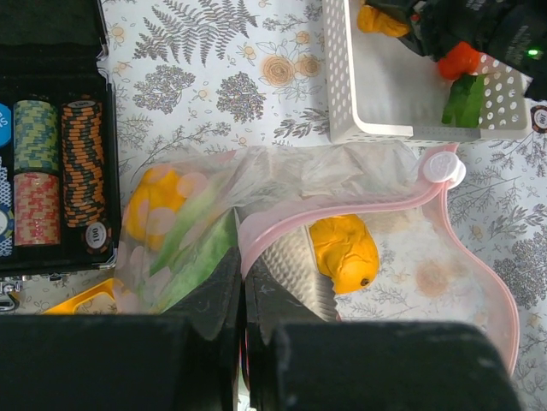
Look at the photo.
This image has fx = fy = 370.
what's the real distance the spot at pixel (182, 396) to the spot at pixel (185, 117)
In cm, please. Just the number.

41.0

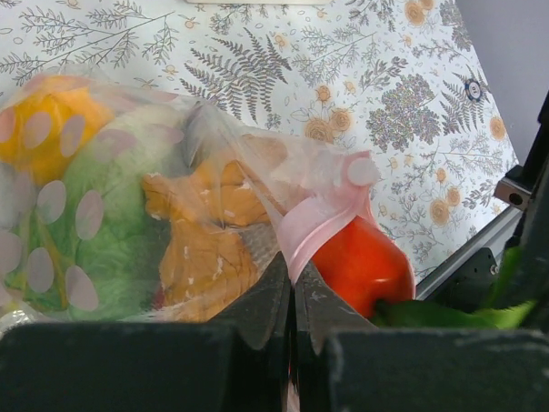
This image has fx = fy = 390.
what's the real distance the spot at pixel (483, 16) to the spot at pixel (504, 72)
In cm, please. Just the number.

10.1

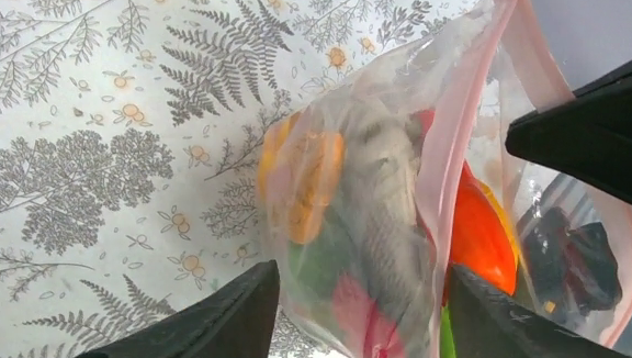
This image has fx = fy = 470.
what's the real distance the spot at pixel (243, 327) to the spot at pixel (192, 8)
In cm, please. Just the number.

40.1

